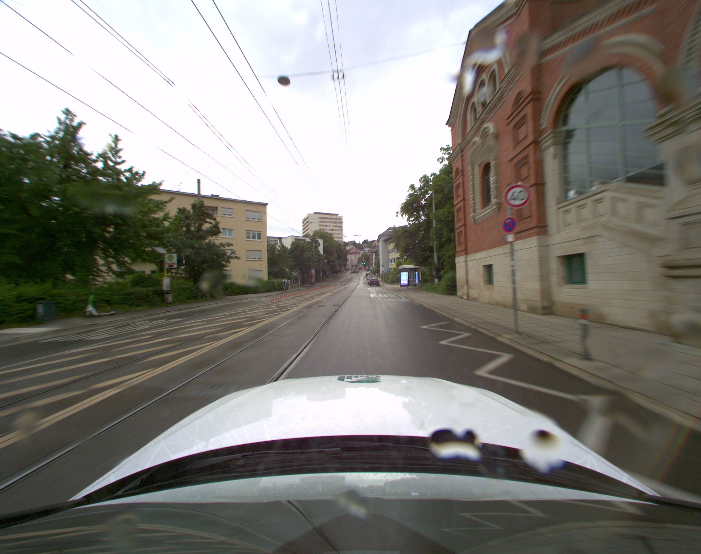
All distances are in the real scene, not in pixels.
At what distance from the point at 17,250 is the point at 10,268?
46.2 inches

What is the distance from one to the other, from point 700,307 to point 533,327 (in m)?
2.85

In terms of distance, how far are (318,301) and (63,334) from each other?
458 inches

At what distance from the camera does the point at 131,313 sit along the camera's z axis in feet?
43.8

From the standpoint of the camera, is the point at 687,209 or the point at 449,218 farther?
the point at 449,218

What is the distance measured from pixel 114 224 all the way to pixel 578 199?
73.8ft

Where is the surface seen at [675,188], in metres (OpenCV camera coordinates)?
(6.42, -1.72, 5.27)

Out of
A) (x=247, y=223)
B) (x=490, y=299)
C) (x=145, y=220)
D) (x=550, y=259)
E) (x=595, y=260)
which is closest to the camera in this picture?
(x=595, y=260)

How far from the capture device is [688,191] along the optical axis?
4.93 m

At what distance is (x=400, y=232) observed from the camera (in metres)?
26.7

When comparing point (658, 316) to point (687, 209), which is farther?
point (658, 316)

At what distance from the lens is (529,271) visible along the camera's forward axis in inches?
370

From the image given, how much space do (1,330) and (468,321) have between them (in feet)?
52.5

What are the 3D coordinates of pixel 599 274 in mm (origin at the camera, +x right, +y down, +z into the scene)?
(6487, -33, 6967)

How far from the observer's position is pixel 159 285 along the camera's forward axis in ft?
60.9

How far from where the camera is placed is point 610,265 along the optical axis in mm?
6667

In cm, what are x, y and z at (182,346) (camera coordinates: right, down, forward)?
(-415, 169, 631)

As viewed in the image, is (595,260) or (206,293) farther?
(206,293)

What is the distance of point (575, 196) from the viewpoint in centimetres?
826

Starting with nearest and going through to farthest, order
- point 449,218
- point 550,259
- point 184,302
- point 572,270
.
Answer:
point 572,270 < point 550,259 < point 184,302 < point 449,218

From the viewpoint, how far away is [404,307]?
13419 mm

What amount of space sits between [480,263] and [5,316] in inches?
790

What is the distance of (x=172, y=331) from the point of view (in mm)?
8379
